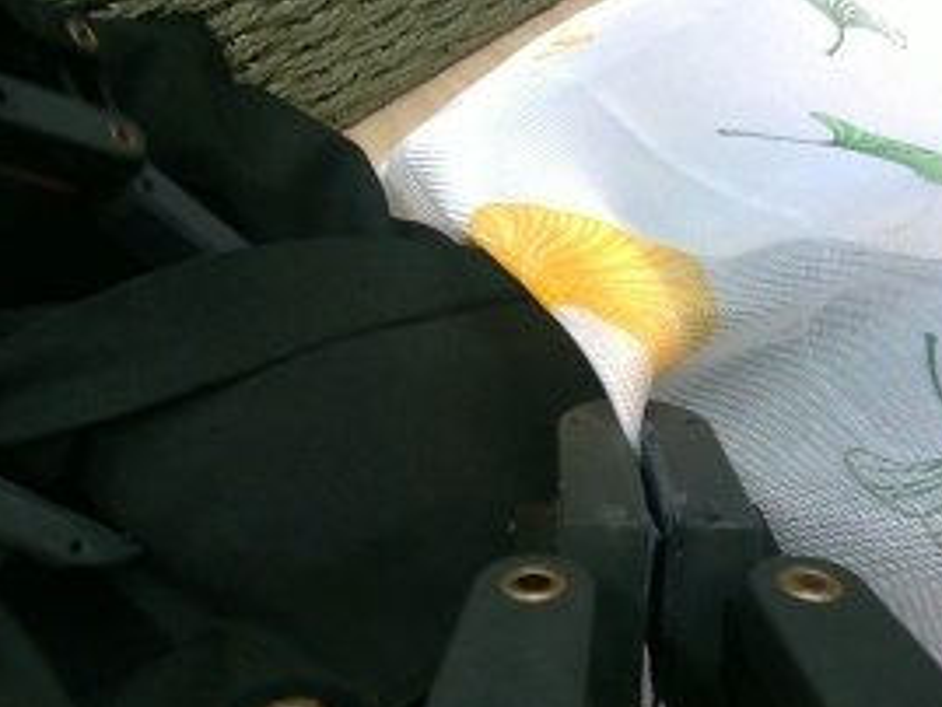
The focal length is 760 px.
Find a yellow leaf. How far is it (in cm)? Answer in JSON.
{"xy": [593, 267], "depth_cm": 16.4}
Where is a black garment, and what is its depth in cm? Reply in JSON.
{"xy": [285, 404], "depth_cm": 15.5}
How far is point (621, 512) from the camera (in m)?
0.083
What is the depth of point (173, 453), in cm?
14.9
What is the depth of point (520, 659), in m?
0.063
